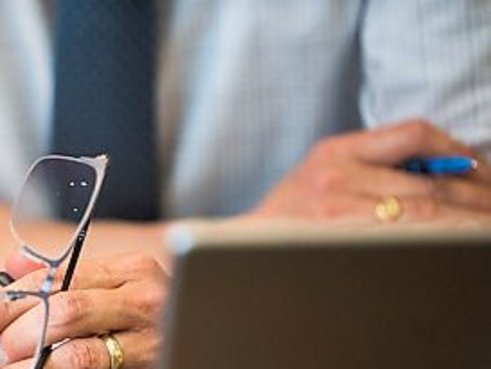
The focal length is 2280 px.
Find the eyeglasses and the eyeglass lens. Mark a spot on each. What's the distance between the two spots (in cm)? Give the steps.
Eyeglasses: pixel (44, 249), depth ≈ 107.0 cm
Eyeglass lens: pixel (53, 197), depth ≈ 106.4 cm
Gap across the image ≈ 2.5 cm
Depth gap = 107.0 − 106.4 = 0.6 cm
Distance = √(gap across the image² + depth gap²) = √(2.5² + 0.6²) = 2.6 cm
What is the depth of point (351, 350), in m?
0.83
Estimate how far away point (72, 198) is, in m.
1.05
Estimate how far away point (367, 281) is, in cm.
82.5
